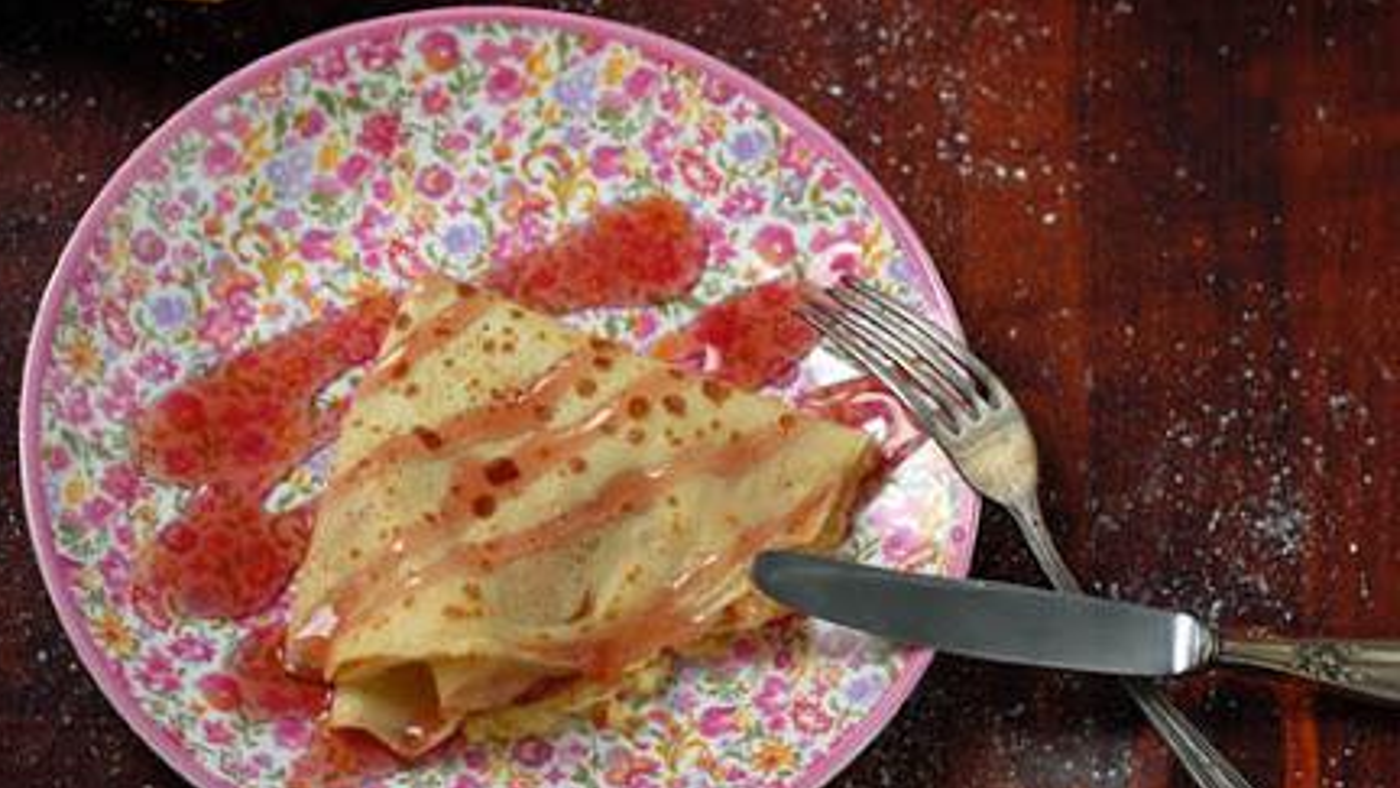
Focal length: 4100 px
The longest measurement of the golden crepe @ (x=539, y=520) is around 12.8 centimetres.
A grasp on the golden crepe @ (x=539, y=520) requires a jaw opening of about 9.1 centimetres.
